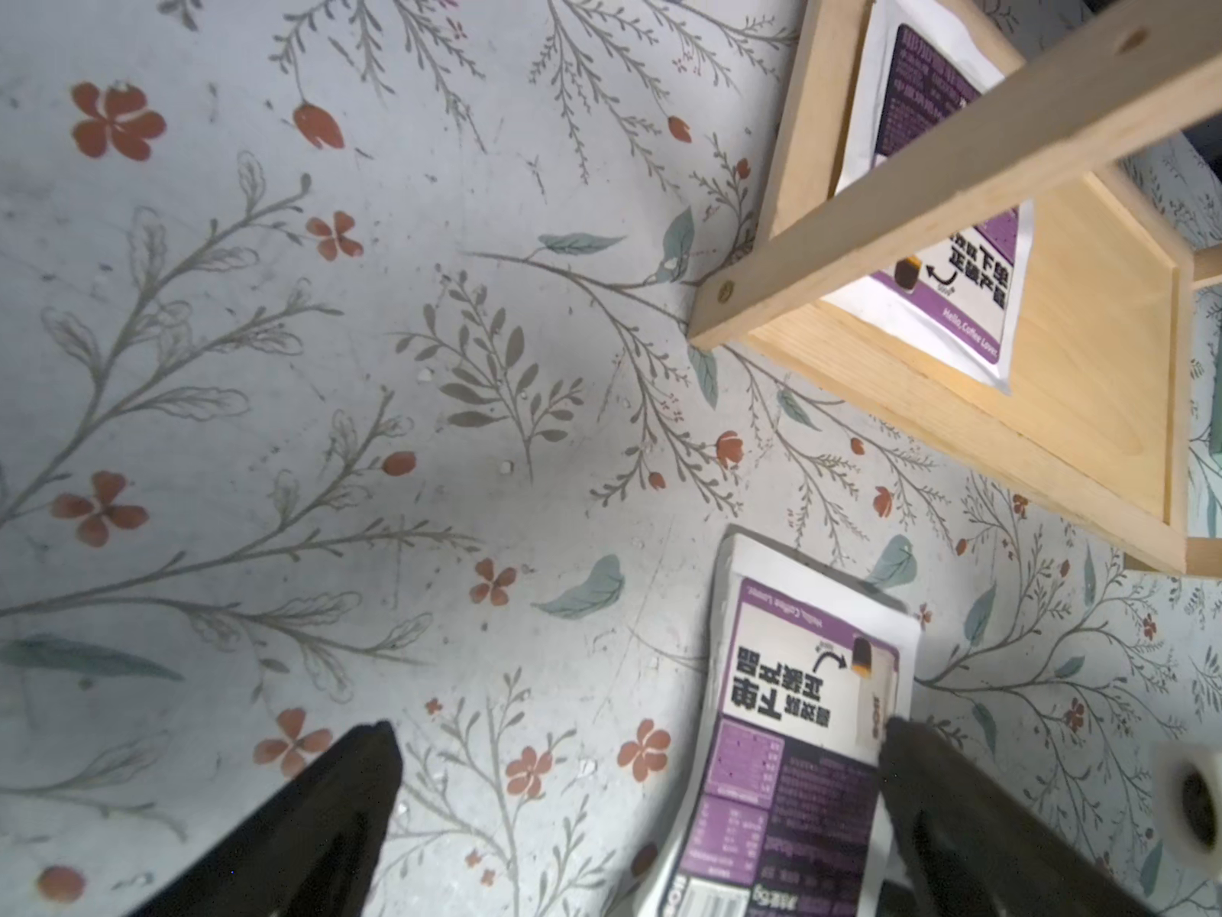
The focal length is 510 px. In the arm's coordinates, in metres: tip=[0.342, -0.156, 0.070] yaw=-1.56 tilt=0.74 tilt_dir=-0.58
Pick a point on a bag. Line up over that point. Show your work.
Bag: pixel (796, 737)
Spot straight below the gripper: (543, 673)
Error right in the picture ≈ 0.092 m
Error up in the picture ≈ -0.030 m
Picture right, in the arm's axes = (cos(yaw), sin(yaw)) = (cos(-1.56), sin(-1.56)) = (0.011, -1.000)
Picture up, in the arm's axes = (-sin(yaw), cos(yaw)) = (1.000, 0.011)
Move = error right × picture right + error up × picture up = 0.092 × (0.011, -1.000) + (-0.030) × (1.000, 0.011) = (-0.029, -0.092) m
New position = tip + move = (0.342, -0.156) + (-0.029, -0.092) = (0.313, -0.248) m
Length of the move = √((-0.029)² + (-0.092)²) = 0.096 m
Lined up to begin with (within 0.02 m)? 0.096 ≥ 0.02, so no
